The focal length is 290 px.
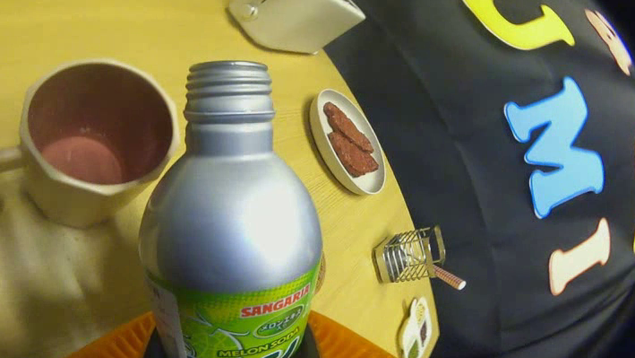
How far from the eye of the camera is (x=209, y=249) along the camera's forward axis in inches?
2.75

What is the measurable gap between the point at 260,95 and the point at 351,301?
37.1 cm

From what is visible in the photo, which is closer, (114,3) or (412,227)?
(114,3)

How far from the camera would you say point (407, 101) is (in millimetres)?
719

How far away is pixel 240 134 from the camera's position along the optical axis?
8.1cm

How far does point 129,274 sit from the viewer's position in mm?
176

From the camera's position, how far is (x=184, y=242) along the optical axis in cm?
7.0

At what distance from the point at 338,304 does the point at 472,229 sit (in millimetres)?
539

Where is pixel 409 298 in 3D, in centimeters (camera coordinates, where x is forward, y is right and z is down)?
(52.2, 19.8, 25.9)

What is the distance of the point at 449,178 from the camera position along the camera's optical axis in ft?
2.36

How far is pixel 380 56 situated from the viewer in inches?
28.04

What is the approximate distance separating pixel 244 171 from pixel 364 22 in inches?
31.45

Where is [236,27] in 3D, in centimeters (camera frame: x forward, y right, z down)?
(43.6, -11.9, -30.6)

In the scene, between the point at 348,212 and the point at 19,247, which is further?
the point at 348,212

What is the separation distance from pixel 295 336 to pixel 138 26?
16.44 inches

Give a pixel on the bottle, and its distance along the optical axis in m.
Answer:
(230, 240), 0.072 m

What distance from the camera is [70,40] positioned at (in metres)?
0.20
